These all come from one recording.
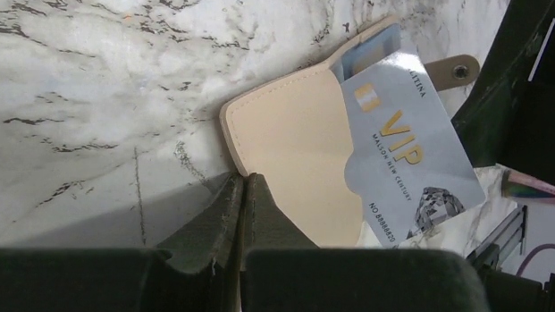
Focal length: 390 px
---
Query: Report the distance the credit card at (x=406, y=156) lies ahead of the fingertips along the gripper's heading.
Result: 2.3 cm
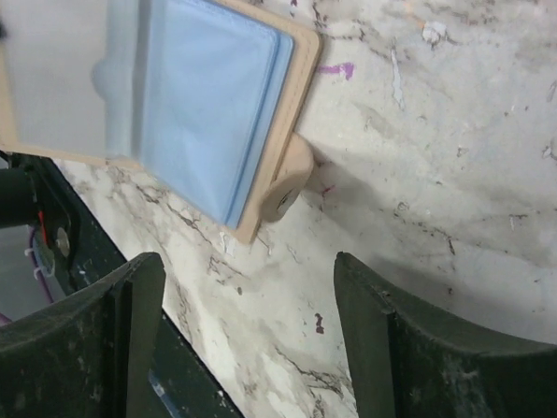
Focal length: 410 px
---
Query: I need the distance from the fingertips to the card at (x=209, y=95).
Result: 7.9 cm
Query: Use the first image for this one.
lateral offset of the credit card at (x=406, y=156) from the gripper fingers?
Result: Right by 7.1 cm
